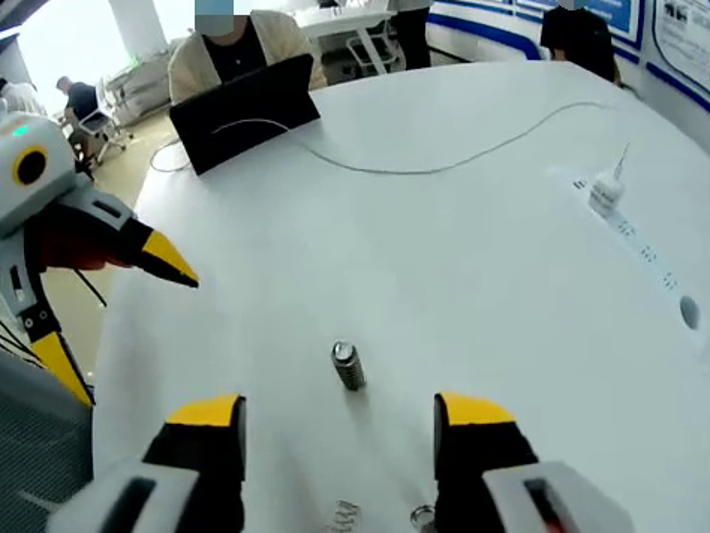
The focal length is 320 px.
Operator: How much farther from the camera is pixel <146, 151> than pixel <289, 220>? I need it in centimetres.
Robot: 210.2
Operator: please estimate depth for pixel <490, 26>
I need it in centimetres.
Robot: 198.9
Operator: How much distance lies between pixel <216, 427> and pixel <289, 220>, point to point? I need it in centimetres.
Robot: 27.0
Operator: How much is the distance from pixel <280, 2> to pixel <255, 463>? I need it in centimetres.
Robot: 450.5
Operator: Can you tell how far pixel <255, 463> is from the camera? I need it in centimetres.
Robot: 18.2
Operator: How far back from the lens is pixel <322, 349>? I need it in centimetres.
Robot: 23.5
Operator: So how far away from us is pixel <216, 427> in this picture? I need it in centimetres.
Robot: 8.2
